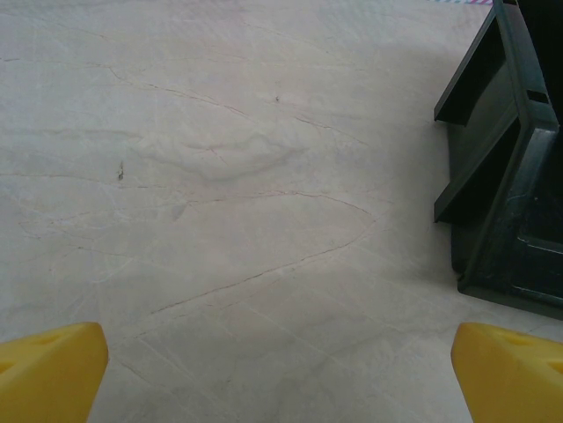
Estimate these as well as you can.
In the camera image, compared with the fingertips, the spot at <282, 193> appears higher.
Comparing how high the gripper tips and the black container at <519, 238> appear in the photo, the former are lower.
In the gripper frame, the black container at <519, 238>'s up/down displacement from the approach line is 0.4 inches up.
